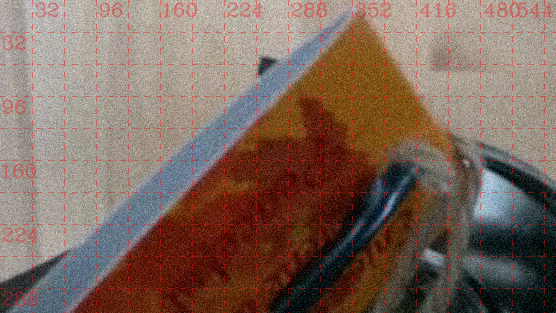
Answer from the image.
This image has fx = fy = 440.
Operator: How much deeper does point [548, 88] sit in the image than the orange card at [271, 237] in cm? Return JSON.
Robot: {"result_cm": 9.5}
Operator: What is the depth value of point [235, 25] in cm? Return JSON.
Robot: {"result_cm": 15.2}
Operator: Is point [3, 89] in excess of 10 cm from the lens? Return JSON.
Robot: {"result": true}
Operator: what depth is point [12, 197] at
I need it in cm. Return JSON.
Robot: {"result_cm": 16.2}
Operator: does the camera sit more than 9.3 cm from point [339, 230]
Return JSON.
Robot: {"result": false}
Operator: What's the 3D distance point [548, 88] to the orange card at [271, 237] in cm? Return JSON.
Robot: {"result_cm": 14.3}
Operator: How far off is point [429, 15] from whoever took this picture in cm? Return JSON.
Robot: {"result_cm": 15.1}
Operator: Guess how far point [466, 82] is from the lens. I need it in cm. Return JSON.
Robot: {"result_cm": 15.5}
